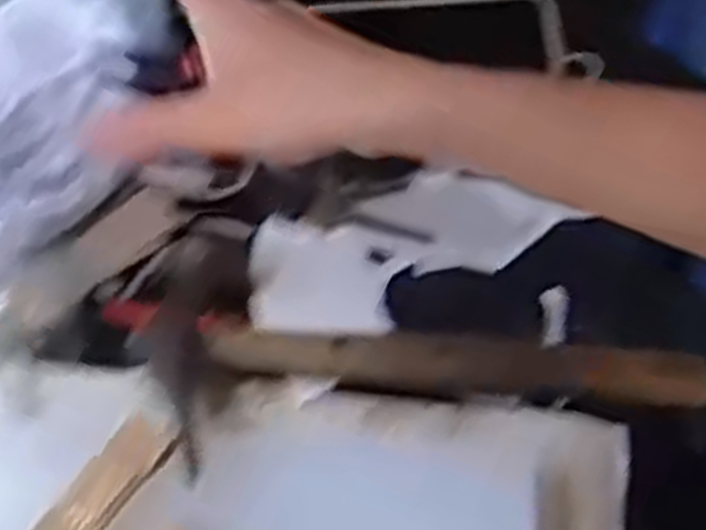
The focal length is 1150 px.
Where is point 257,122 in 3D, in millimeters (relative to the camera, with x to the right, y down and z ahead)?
(-37, -56, 455)

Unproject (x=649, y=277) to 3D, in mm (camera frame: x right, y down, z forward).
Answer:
(139, 6, 536)

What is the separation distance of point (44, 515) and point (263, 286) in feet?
0.555

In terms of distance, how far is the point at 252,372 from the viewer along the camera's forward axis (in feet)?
1.550

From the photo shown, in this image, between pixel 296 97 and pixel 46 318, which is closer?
pixel 296 97

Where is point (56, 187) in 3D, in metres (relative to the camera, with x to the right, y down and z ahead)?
(-0.123, -0.032, 0.488)

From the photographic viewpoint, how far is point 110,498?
0.411 meters

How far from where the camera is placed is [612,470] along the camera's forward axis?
0.446m

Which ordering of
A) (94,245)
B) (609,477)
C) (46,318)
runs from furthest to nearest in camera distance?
(94,245) > (46,318) > (609,477)

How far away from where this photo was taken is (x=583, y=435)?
0.453 m

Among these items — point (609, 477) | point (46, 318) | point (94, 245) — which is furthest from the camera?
point (94, 245)

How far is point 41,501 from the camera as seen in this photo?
412 millimetres

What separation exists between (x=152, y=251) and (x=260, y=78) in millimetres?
127

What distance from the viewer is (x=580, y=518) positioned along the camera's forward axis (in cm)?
43.0

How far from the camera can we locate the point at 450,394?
1.539ft

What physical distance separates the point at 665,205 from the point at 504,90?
0.242ft

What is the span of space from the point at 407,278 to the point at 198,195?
10.8 centimetres

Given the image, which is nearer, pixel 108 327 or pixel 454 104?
pixel 454 104

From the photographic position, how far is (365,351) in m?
0.471

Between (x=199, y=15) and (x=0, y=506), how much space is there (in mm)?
204

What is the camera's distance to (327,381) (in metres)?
0.470

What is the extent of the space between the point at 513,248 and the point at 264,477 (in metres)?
0.178

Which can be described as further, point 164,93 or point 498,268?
point 498,268
